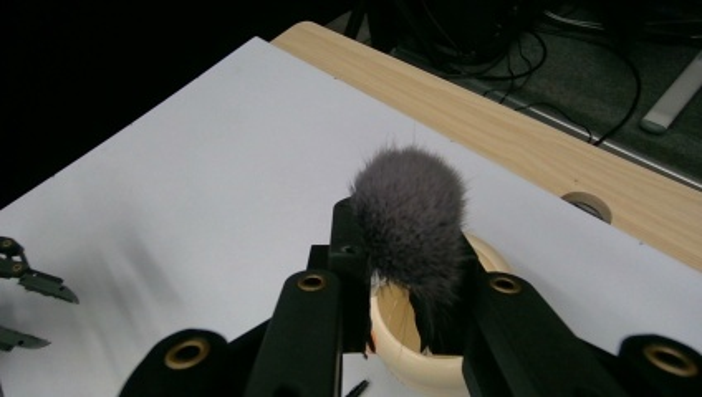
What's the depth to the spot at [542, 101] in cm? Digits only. 129.7
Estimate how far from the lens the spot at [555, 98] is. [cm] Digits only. 129.1
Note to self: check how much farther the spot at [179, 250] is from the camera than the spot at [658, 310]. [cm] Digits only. 12.3
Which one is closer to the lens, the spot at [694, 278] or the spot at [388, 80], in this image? spot at [694, 278]
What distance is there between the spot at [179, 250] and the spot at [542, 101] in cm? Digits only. 132.4
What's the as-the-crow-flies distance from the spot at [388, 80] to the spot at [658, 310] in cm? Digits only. 39.6
